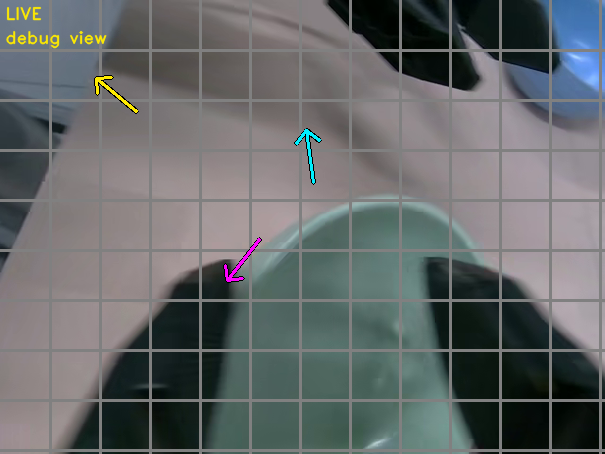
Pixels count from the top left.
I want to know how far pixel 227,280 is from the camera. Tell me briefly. Roughly 8.9 centimeters.
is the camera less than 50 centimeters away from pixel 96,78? yes
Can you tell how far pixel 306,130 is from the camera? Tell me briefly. Somewhere near 25.5 centimeters.
